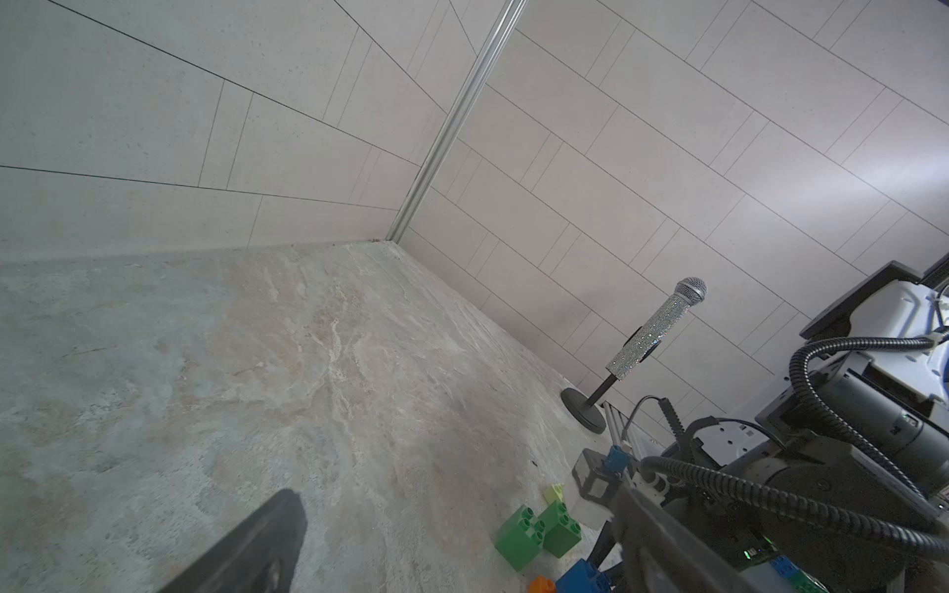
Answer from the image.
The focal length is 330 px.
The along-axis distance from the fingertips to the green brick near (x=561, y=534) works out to 149 millimetres.
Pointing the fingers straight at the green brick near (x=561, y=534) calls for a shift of 103 millimetres to the right and 277 millimetres down.
